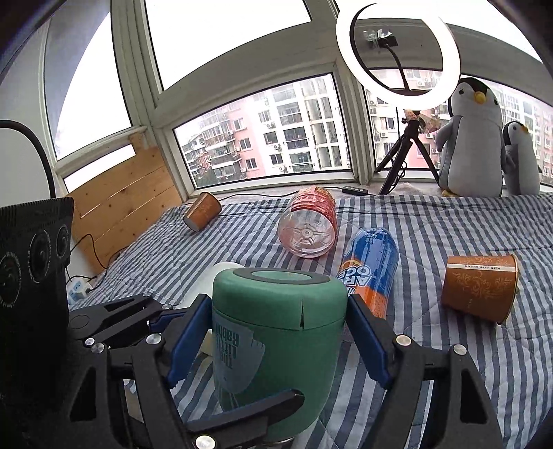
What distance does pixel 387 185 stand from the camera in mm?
397

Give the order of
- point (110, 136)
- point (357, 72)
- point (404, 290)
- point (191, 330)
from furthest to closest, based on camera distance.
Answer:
point (110, 136)
point (357, 72)
point (404, 290)
point (191, 330)

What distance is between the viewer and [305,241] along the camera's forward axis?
30.4 cm

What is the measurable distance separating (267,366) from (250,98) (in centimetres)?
67.5

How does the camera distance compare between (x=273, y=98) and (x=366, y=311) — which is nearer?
(x=366, y=311)

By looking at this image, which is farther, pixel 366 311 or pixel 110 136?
pixel 110 136

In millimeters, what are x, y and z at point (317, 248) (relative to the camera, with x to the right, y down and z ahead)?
(58, 13, 303)

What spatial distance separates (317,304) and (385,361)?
0.04 m

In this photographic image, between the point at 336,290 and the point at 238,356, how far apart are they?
56 mm

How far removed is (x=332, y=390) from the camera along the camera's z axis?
0.492 feet

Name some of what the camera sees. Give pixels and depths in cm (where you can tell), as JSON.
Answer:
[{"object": "green cup", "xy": [277, 332], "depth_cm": 8.2}, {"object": "striped quilt", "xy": [507, 368]}, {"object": "larger brown paper cup", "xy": [479, 285]}, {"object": "small brown paper cup", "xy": [202, 211], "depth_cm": 49.0}, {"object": "blue-and-orange bottle", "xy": [373, 273], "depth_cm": 18.1}, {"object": "clear pink bottle", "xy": [309, 230]}]

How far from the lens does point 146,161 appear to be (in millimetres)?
652

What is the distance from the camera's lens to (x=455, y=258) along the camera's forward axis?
0.16 m

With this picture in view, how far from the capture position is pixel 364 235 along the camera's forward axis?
22.5 cm

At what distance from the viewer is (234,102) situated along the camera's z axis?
56.8 centimetres

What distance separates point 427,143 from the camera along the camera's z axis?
383 mm

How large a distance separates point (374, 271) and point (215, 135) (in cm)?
70.1

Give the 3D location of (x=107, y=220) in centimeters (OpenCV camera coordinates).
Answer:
(-55.1, -6.1, 53.0)
